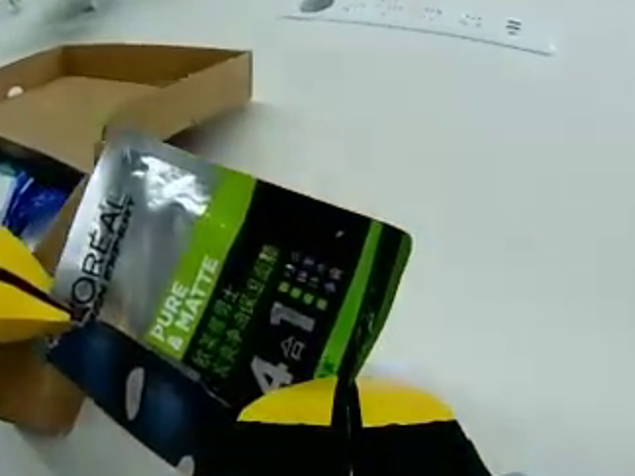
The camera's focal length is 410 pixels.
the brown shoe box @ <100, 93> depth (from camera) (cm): 35.2
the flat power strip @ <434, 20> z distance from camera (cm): 34.7
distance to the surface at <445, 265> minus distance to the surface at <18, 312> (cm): 9.4
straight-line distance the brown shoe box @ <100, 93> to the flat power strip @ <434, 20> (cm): 33.7
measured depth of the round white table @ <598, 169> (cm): 23.4
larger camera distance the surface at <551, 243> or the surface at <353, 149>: surface at <353, 149>
